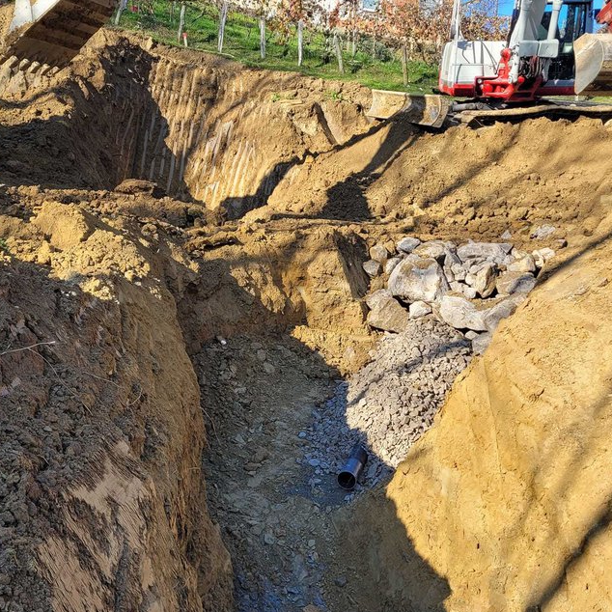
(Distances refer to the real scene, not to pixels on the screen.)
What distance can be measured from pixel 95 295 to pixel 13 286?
2.30ft

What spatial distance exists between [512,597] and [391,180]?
30.9ft

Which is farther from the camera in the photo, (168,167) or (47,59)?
(168,167)

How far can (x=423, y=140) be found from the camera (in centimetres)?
1365

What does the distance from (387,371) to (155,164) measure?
27.9ft

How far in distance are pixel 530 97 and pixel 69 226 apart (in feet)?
32.9

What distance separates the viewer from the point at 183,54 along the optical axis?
1570 centimetres

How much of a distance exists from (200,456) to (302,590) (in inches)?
58.5

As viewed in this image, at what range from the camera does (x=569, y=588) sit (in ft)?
14.4

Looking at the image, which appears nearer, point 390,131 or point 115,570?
point 115,570

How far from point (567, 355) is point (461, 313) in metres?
4.06

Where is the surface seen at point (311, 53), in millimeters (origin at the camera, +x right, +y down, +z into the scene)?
(144, -7487, 21301)

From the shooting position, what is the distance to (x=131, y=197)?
10.8 meters

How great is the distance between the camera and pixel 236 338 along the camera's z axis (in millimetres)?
8683

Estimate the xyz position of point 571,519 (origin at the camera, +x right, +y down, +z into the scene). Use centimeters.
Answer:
(162, 131, 447)

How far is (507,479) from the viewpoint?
204 inches

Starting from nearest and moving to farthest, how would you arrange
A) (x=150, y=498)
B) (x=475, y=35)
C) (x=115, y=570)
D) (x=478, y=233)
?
(x=115, y=570) < (x=150, y=498) < (x=478, y=233) < (x=475, y=35)

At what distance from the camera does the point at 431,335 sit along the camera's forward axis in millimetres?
9100

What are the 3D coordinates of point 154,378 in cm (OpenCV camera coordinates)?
(-124, 60, 579)

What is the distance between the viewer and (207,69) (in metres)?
15.4

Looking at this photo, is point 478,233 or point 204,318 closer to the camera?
point 204,318

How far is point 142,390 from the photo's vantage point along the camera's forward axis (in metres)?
5.27

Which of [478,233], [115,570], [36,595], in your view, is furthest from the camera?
[478,233]
